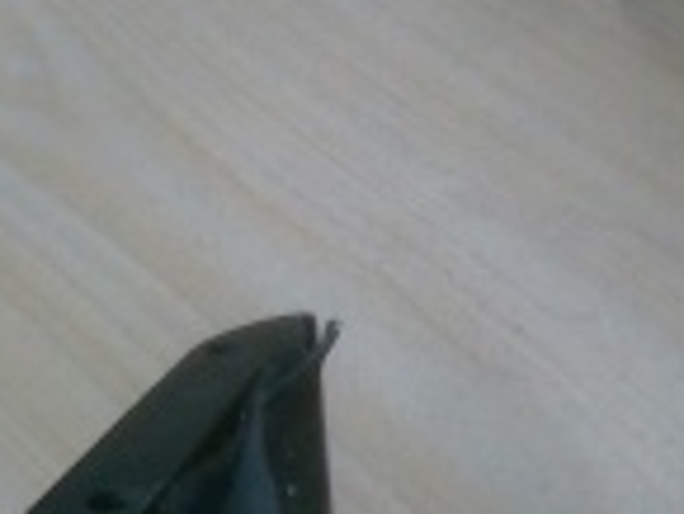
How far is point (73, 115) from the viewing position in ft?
0.630

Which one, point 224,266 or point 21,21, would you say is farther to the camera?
point 21,21

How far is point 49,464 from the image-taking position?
0.154m

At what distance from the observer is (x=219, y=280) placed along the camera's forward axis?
0.540ft

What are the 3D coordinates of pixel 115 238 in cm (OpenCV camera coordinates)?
(-3.4, -0.3, 17.4)

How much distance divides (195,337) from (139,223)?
0.025 m

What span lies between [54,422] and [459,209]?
66mm

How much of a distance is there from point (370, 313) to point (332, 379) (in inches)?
0.46

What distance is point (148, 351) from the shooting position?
0.160 metres

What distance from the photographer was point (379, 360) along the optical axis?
149 mm

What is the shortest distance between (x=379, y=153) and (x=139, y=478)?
0.107 meters

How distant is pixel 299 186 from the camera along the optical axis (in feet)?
0.561

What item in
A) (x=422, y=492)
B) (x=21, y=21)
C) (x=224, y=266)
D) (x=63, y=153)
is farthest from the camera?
(x=21, y=21)

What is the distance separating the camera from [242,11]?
0.647 feet

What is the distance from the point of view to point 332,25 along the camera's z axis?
190 millimetres

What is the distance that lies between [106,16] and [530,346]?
10.7 cm

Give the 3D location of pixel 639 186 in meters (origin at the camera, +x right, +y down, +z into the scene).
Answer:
(0.046, -0.011, 0.155)

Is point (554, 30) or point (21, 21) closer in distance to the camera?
point (554, 30)

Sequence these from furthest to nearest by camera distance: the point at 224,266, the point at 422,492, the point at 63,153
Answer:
the point at 63,153 > the point at 224,266 > the point at 422,492

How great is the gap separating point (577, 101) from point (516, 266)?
34mm

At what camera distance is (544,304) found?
0.148 m

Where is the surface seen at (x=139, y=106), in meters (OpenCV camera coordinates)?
(-0.033, -0.026, 0.190)
